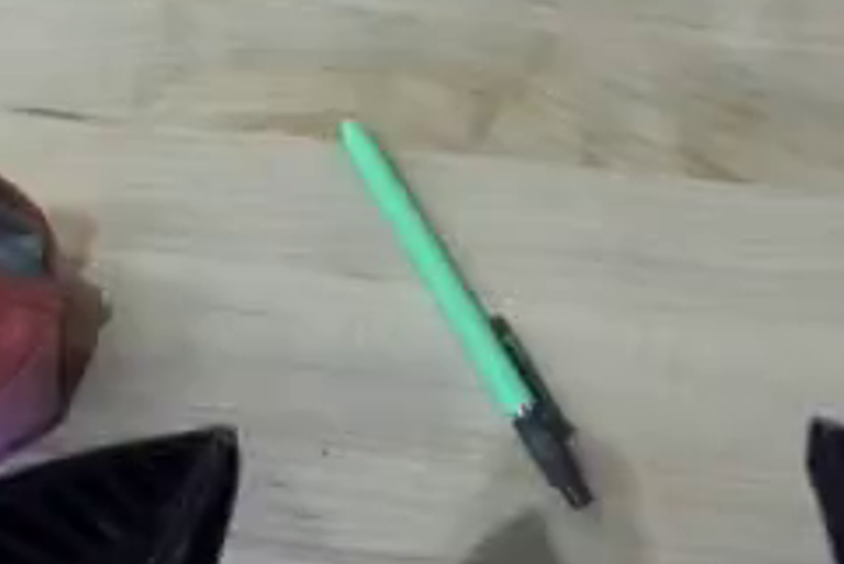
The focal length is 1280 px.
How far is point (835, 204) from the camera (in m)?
0.400
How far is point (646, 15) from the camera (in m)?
0.422
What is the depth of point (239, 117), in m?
0.429
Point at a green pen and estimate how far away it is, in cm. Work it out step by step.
Pixel: (485, 338)
Edges: (358, 125), (586, 502)
Span in pixels = √((586 - 358)² + (502 - 125)²) = 441 px
True span ≈ 14.2 cm
Depth = focal length · true span / span in pixels = 1280 · 14.2 / 441 = 41.2 cm
